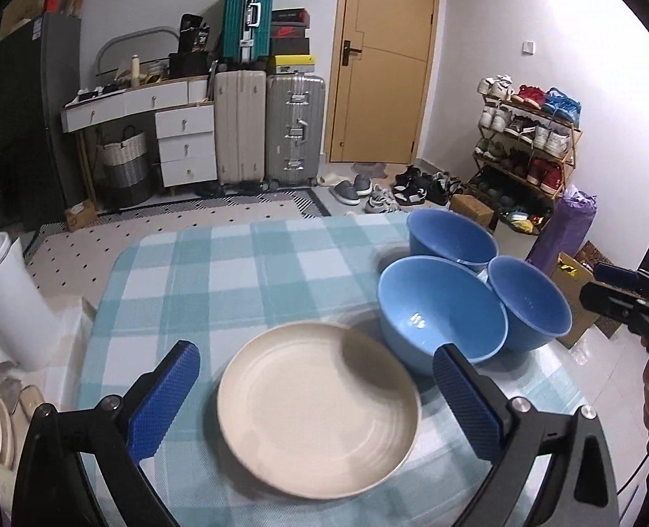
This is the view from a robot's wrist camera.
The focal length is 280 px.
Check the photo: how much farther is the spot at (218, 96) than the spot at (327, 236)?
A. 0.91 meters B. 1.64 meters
A. 0.91 meters
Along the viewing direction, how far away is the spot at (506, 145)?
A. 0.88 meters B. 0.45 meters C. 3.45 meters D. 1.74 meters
D. 1.74 meters
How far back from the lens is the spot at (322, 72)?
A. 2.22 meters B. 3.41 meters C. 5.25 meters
A. 2.22 meters
